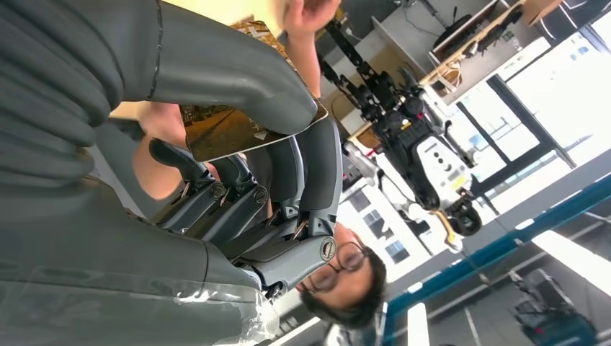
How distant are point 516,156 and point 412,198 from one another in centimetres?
270.6

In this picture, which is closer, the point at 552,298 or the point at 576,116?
the point at 552,298

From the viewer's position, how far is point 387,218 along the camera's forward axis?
417.9 cm

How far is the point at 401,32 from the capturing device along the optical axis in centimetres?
265.7

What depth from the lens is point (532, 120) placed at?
3.602 metres

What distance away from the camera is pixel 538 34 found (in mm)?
2343

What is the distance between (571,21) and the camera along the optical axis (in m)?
2.302

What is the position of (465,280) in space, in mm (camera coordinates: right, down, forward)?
(1997, 1276, 3814)

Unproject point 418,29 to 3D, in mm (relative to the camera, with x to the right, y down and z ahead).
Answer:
(965, -1254, 2614)

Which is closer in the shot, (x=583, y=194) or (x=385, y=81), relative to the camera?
(x=385, y=81)

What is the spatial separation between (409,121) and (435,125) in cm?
24.5

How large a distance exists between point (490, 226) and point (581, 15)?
231.2cm

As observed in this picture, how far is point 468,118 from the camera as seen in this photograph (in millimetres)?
3759

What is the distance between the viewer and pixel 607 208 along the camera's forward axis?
3296mm

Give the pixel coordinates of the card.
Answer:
[245,129]

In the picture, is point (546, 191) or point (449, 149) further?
point (546, 191)

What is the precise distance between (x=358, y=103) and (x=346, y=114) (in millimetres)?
484

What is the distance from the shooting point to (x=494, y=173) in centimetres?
377.4
